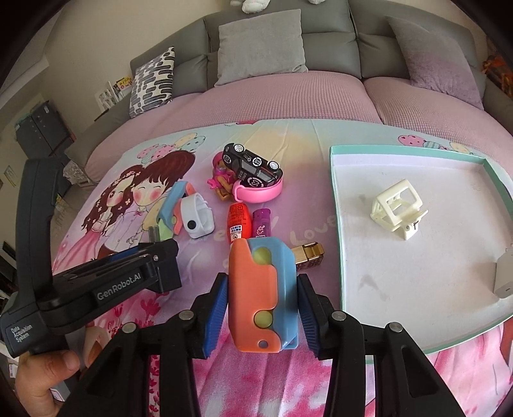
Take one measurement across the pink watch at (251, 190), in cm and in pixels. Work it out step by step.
Physical size ≈ 5.6 cm
Opposite edges: (232, 192), (281, 189)
Size in pixels = √((281 − 232)² + (192 − 189)²) = 49 px
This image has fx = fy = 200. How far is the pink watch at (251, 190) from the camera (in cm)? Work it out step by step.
Depth = focal length × physical size ÷ size in pixels = 200 × 5.6 ÷ 49 = 22.9 cm
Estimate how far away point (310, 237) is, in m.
0.194
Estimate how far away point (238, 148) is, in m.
0.207
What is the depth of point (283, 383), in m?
0.120
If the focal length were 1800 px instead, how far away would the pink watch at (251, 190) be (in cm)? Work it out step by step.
Depth = focal length × physical size ÷ size in pixels = 1800 × 5.6 ÷ 49 = 205.7 cm
